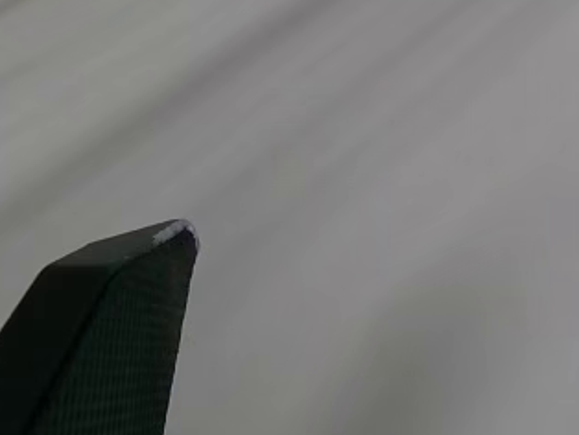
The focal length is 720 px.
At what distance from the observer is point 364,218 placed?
0.202m

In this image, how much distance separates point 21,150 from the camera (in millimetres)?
199

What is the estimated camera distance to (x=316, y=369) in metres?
0.180

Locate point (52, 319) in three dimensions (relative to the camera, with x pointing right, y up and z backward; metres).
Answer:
(-0.022, -0.009, -0.071)

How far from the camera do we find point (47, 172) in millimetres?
198

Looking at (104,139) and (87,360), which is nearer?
(87,360)

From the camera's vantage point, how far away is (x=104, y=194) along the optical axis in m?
0.198

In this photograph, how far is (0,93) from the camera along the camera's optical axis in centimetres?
20.4

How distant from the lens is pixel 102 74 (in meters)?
0.210

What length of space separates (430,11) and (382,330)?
0.367ft

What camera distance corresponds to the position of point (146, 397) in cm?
8.6

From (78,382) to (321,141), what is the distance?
0.491ft

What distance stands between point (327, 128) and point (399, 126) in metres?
0.022

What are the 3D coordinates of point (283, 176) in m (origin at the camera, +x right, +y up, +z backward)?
(-0.002, 0.012, -0.205)

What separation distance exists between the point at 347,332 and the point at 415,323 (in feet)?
0.061

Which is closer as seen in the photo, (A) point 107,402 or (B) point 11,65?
(A) point 107,402

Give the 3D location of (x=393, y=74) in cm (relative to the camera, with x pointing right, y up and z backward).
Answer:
(3.3, 4.5, -22.4)

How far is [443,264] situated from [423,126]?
1.79 inches

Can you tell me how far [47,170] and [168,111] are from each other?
36 mm

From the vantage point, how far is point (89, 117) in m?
0.205

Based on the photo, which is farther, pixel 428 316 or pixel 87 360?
pixel 428 316
